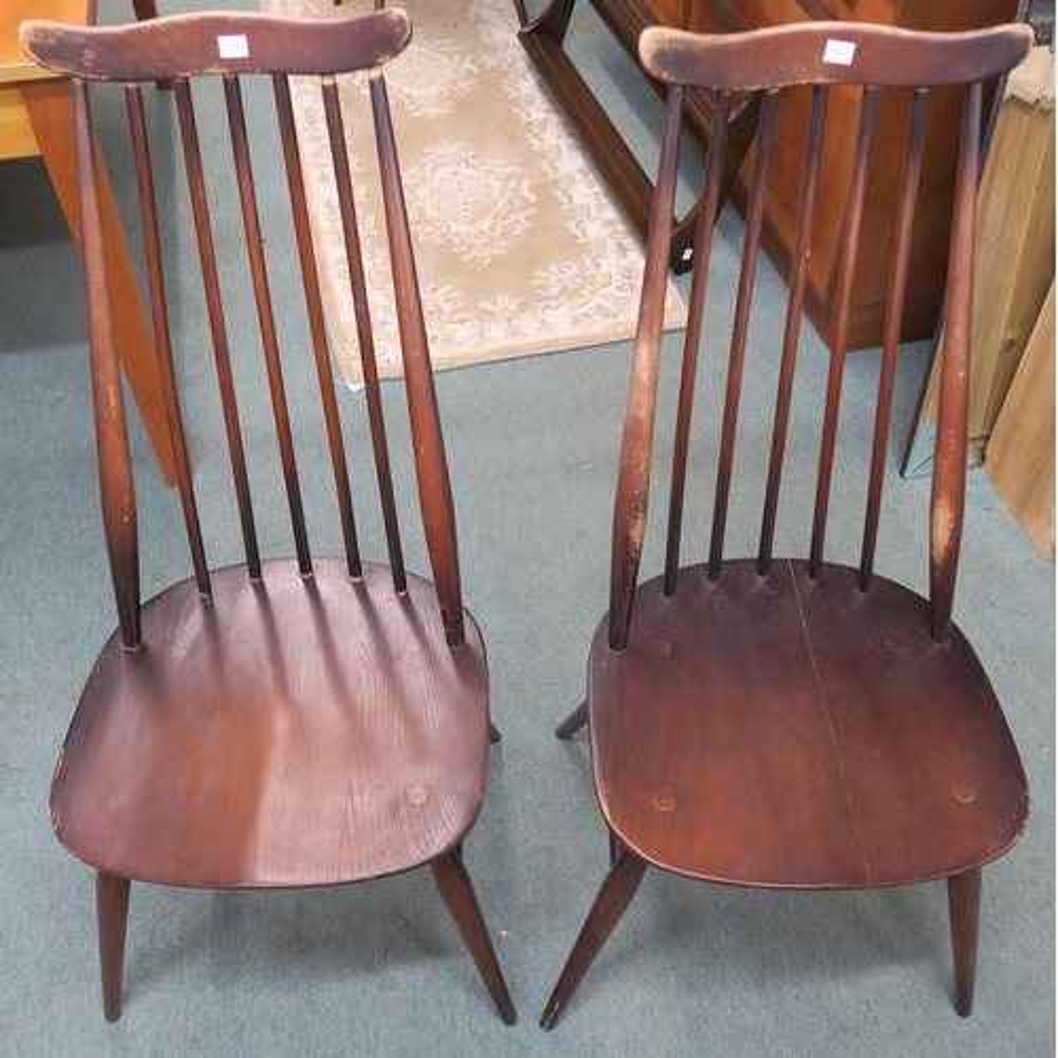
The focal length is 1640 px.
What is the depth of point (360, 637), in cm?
172.8
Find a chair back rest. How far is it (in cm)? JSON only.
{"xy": [231, 68], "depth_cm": 153.4}
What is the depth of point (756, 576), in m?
1.806
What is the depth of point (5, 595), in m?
2.293
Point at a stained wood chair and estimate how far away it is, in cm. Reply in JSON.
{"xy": [259, 637], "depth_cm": 172.6}
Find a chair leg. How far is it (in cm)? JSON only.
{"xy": [595, 929], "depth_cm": 172.8}
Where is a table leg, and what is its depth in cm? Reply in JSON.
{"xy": [117, 250], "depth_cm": 212.2}
